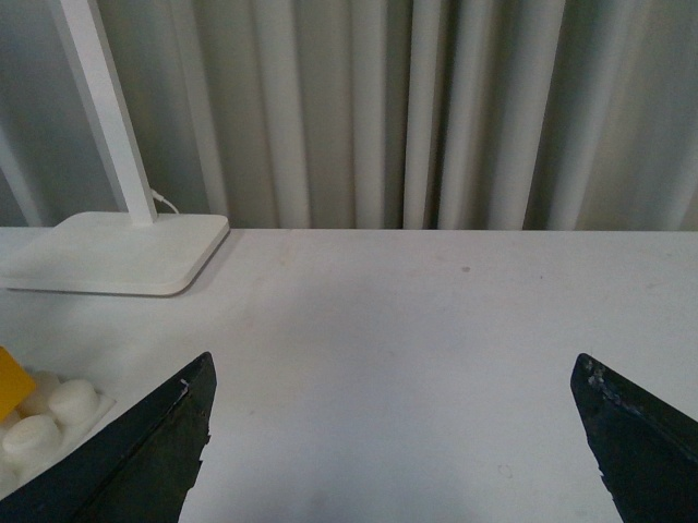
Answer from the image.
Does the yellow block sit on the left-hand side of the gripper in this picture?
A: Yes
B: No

A: Yes

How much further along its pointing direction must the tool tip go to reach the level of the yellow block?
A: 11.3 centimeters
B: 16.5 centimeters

A: 11.3 centimeters

